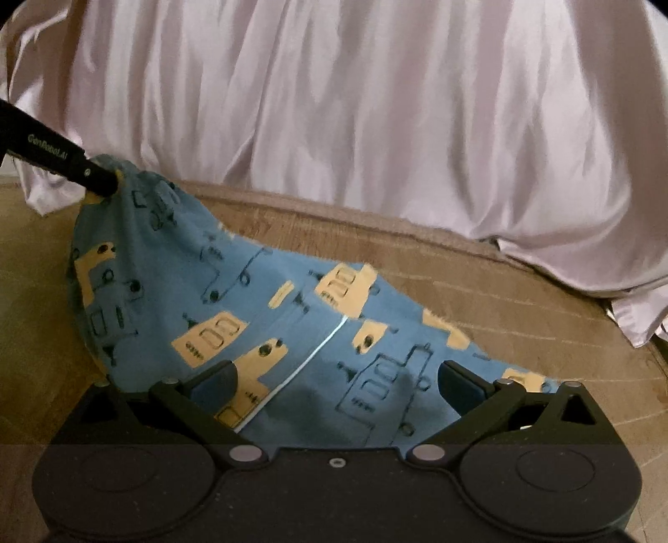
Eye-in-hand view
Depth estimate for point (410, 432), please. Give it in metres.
Approximately 0.152 metres.
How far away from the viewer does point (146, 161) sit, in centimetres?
Approximately 37.5 centimetres.
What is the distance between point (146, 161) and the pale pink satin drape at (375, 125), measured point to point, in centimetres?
Approximately 33.7 centimetres.
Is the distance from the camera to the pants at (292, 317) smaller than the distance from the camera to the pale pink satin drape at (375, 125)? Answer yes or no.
Yes.
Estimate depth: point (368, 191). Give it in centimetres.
Approximately 42.1 centimetres.
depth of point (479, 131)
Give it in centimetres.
Approximately 36.3 centimetres.
